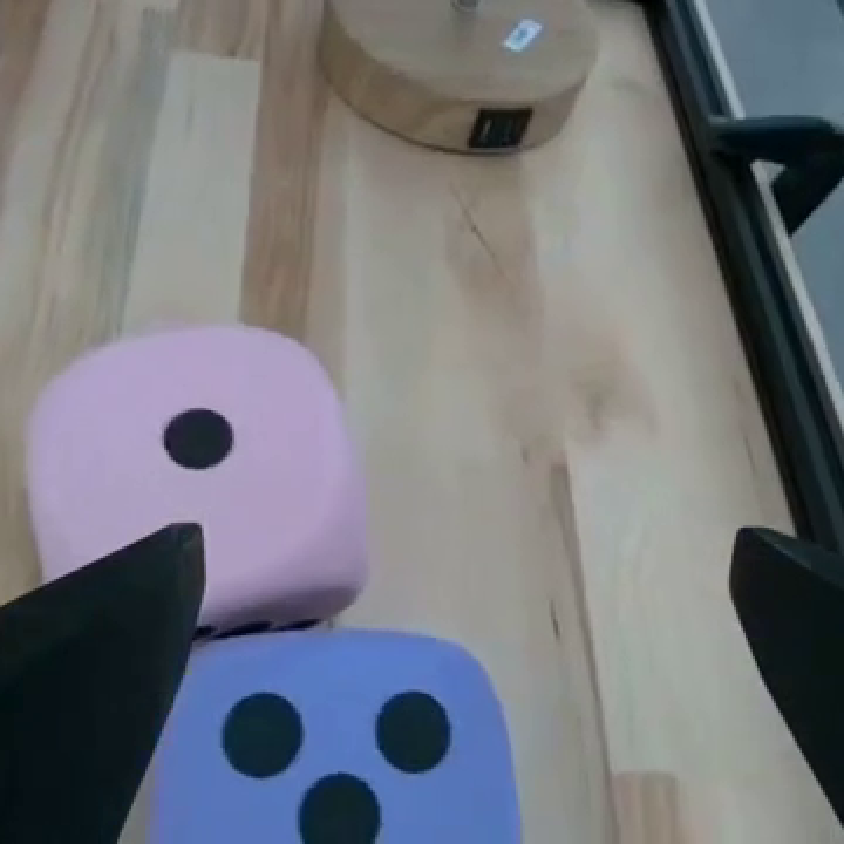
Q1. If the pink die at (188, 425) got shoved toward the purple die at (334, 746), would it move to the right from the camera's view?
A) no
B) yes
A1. B

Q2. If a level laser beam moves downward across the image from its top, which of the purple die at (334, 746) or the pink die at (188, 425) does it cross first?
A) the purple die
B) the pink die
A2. B

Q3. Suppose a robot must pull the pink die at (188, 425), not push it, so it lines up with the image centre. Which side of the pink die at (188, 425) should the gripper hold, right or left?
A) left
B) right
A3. B

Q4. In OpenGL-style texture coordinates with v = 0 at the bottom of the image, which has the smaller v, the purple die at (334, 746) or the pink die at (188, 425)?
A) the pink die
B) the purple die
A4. B

